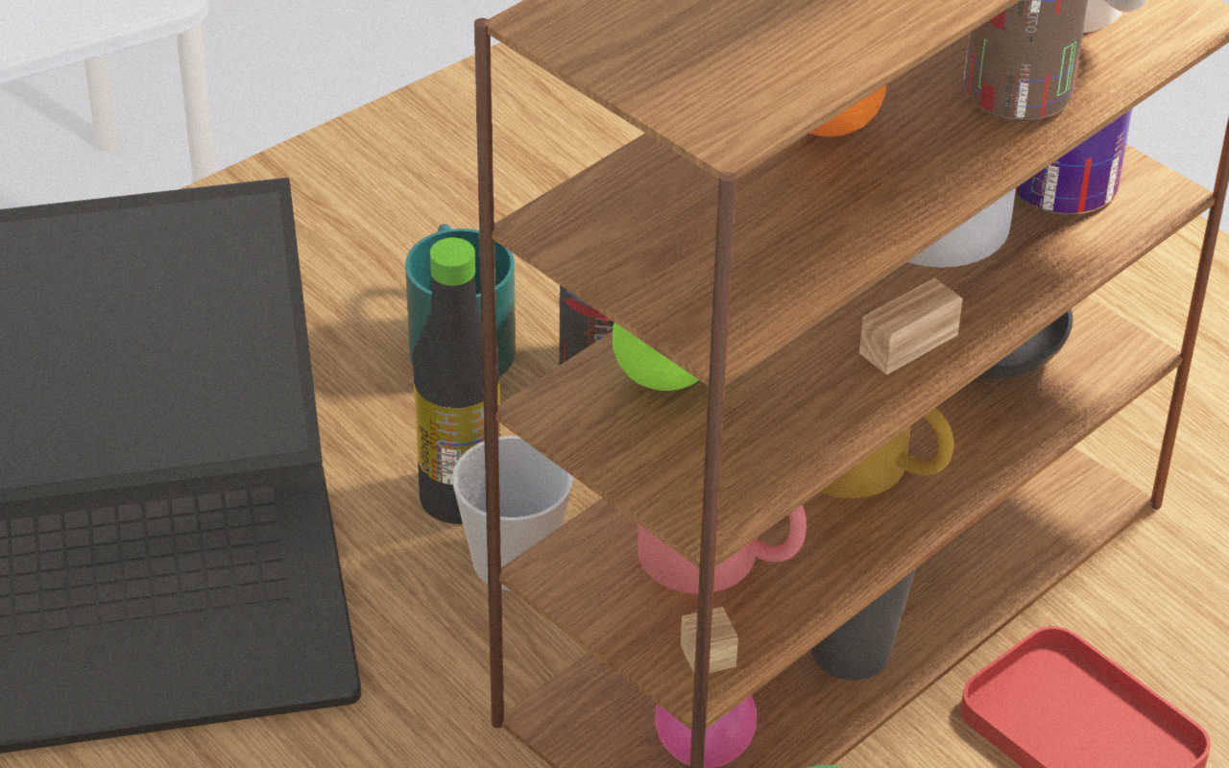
How far is the spot at 121,290 away from the cup at 521,499?
1.1 feet or so.

Estimate the real-world distance between the spot at 180,433 and the spot at 555,103.
1.7 feet

distance camera the cup at 521,499
6.6 feet.

From where this photo was taken, how far away is the laptop at 161,470?
Maybe 6.7 feet.

